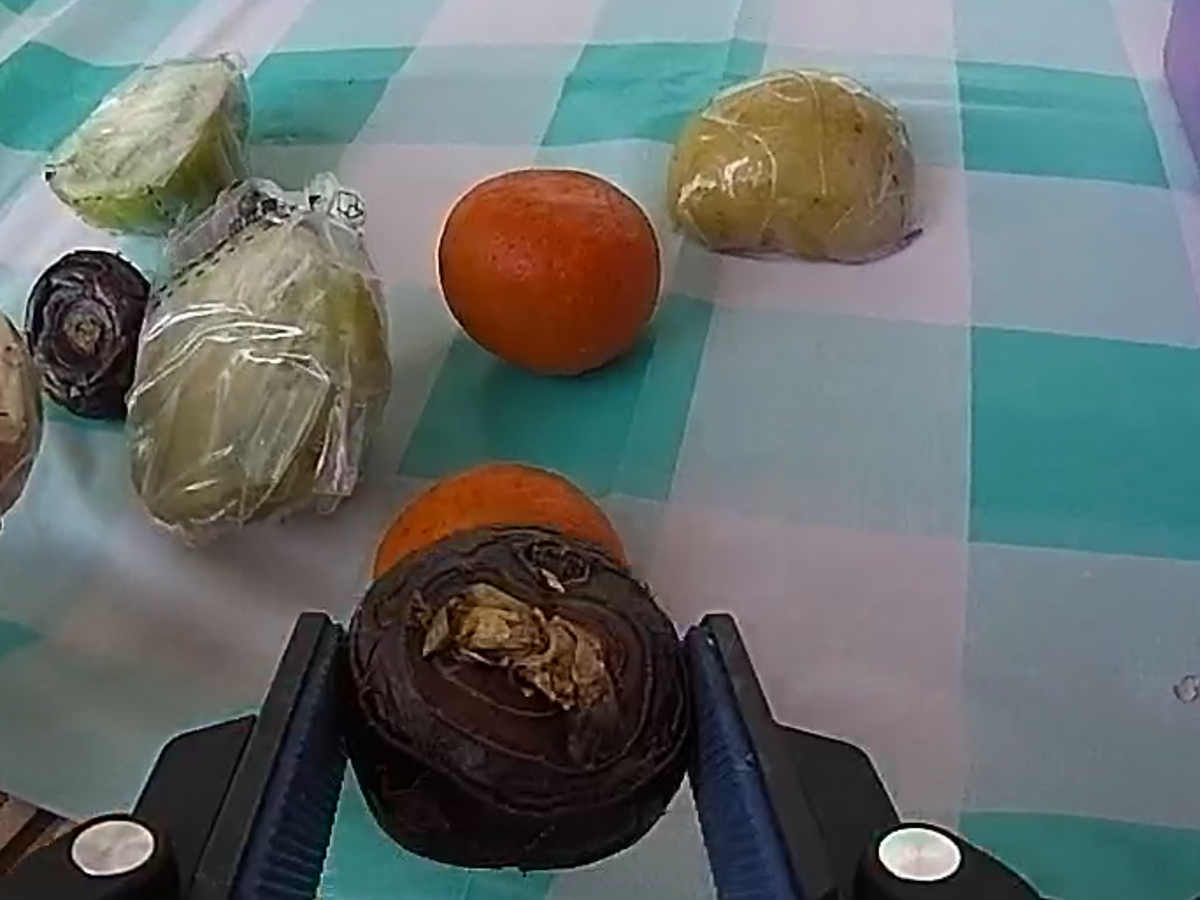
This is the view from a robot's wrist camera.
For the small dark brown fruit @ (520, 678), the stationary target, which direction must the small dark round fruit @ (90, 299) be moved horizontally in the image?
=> right
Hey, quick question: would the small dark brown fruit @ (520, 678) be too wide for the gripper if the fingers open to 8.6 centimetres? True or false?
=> false
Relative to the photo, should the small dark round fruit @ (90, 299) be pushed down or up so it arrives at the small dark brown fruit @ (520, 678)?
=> down
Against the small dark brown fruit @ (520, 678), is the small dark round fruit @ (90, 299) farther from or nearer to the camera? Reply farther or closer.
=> farther
